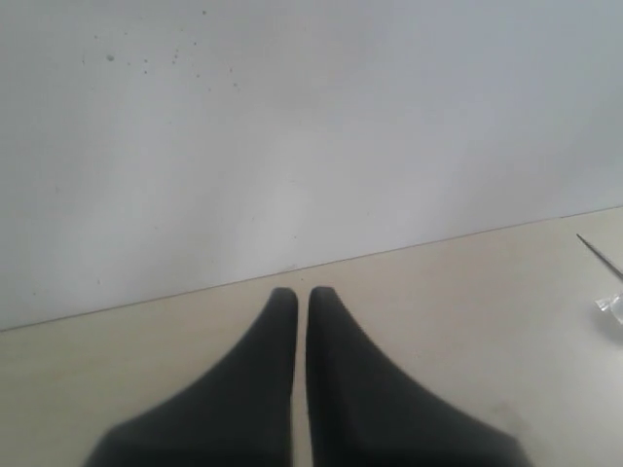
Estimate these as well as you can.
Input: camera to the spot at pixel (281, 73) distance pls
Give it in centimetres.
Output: 36.2 centimetres from the camera.
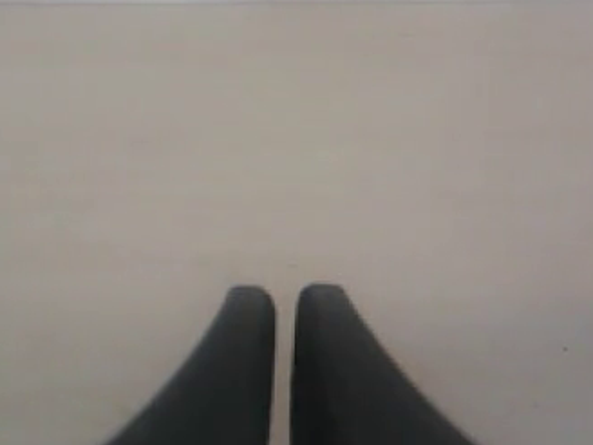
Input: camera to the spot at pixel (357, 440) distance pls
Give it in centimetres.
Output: 7.9 centimetres from the camera.
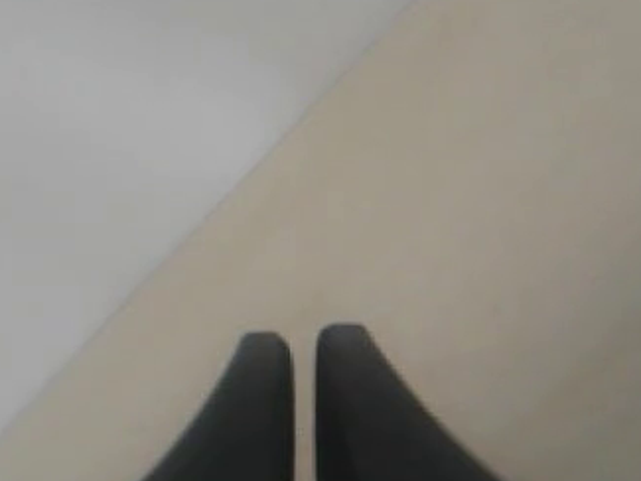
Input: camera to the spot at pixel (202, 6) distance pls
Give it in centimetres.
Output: 63.8 centimetres from the camera.
